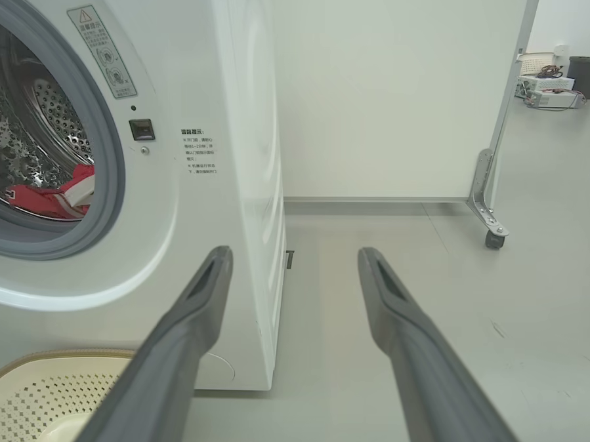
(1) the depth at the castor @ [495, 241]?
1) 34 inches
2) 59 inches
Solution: 1)
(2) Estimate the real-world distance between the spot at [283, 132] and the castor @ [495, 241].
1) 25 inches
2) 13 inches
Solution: 1)
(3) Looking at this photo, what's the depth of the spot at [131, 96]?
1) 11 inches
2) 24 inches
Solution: 1)
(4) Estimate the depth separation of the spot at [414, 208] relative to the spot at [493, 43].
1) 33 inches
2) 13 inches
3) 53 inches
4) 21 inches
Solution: 2)
